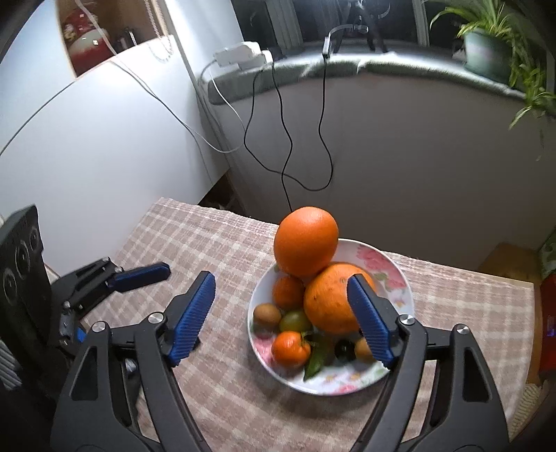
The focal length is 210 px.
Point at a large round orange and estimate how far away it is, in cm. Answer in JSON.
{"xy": [305, 239], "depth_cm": 20.0}
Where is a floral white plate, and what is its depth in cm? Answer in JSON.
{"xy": [338, 379], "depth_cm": 15.6}
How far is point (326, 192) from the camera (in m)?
0.621
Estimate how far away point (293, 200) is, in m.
0.719
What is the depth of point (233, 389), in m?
0.186
